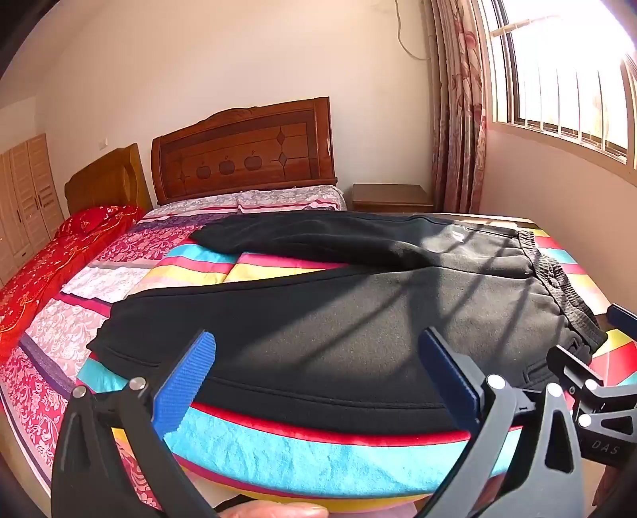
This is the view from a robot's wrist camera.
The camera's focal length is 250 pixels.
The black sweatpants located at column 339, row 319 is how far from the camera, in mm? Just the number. 318
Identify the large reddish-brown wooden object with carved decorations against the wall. A bed headboard
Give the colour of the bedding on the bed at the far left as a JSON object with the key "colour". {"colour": "red"}
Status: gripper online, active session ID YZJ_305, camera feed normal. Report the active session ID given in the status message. The active session ID is YZJ_305.
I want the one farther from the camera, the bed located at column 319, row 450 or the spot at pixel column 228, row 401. spot at pixel column 228, row 401
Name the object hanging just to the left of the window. It is a patterned curtain.
